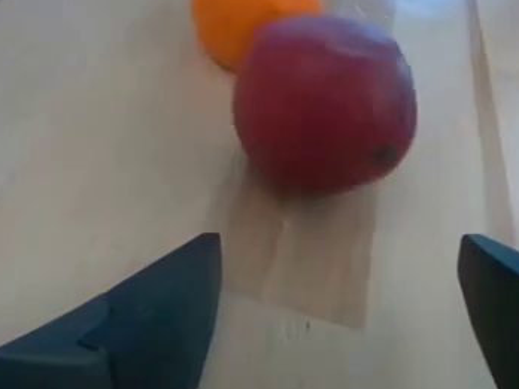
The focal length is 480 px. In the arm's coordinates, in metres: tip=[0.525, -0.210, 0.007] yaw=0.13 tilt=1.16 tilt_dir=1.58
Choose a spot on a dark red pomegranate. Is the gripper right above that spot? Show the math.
Dark red pomegranate: pixel (325, 105)
Where the gripper would land: (333, 283)
Offset right in the picture ≈ -0.012 m
Offset up in the picture ≈ 0.025 m
Picture right, in the arm's axes = (cos(yaw), sin(yaw)) = (cos(0.13), sin(0.13)) = (0.992, 0.130)
Picture up, in the arm's axes = (-sin(yaw), cos(yaw)) = (-0.130, 0.992)
Move = offset right * picture right + offset up * picture up = -0.012 * (0.992, 0.130) + 0.025 * (-0.130, 0.992) = (-0.015, 0.023) m
Target = tip + move = (0.525, -0.210) + (-0.015, 0.023) = (0.510, -0.187) m
Distance to move = sqrt((-0.015)^2 + 0.023^2) = 0.027 m
Lined up (within 0.02 m)? 0.027 >= 0.02, so no
